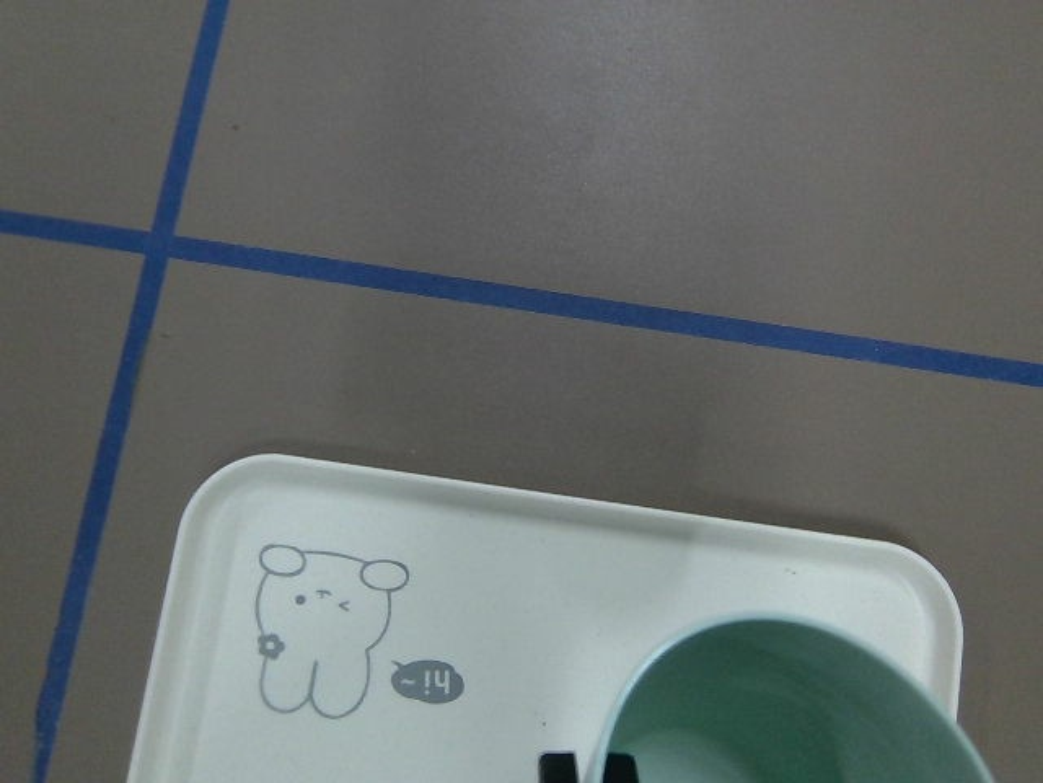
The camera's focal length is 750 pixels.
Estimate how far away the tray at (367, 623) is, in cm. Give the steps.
Actual size ≈ 31.6 cm
Opposite edges: (162, 619), (959, 619)
Size in pixels = 959 - 162 = 797 px
Depth = focal length * actual size / size in pixels = 750 * 31.6 / 797 = 29.7 cm
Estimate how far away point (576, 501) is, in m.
0.304
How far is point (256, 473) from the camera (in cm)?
30.2
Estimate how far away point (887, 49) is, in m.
0.338
